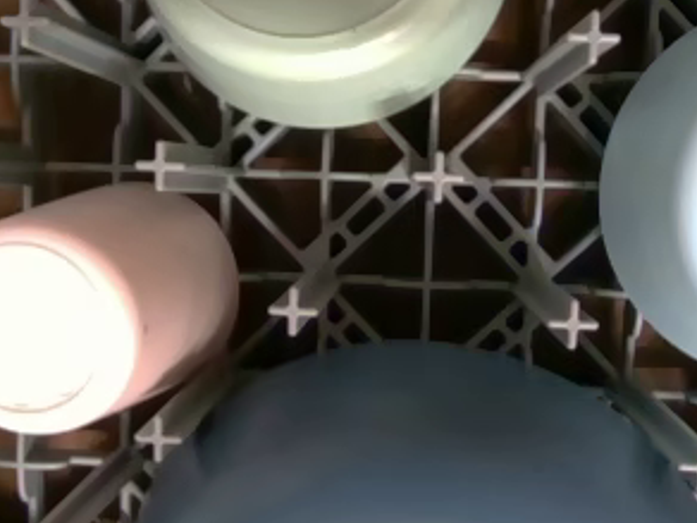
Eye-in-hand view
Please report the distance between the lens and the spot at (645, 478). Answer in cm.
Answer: Around 21.3 centimetres.
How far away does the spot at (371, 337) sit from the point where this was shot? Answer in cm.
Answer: Around 28.9 centimetres.
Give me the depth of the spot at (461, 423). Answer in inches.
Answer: Around 8.3 inches.
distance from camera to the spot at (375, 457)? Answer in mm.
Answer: Around 206 millimetres.
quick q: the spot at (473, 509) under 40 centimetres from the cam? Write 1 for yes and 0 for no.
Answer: 1
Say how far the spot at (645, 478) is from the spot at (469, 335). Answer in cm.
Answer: Around 9.1 centimetres.
